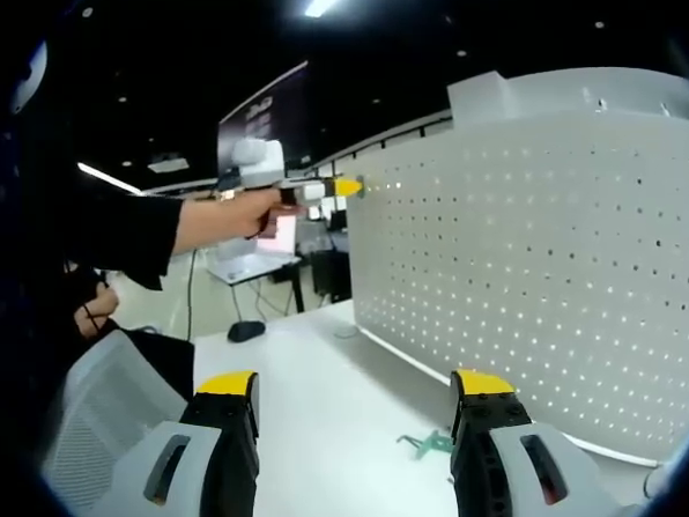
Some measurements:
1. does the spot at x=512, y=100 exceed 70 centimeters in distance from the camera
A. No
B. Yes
B
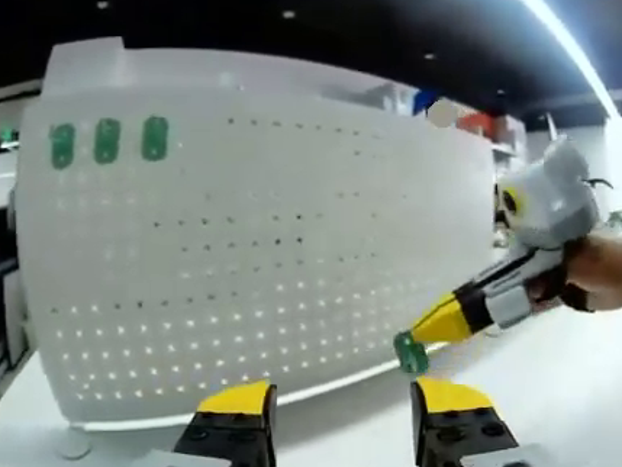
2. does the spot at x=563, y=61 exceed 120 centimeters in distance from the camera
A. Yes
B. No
A
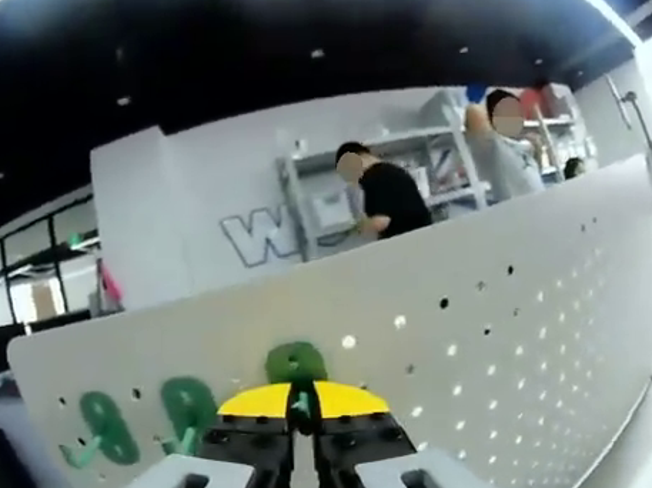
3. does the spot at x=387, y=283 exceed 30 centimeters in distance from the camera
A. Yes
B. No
B
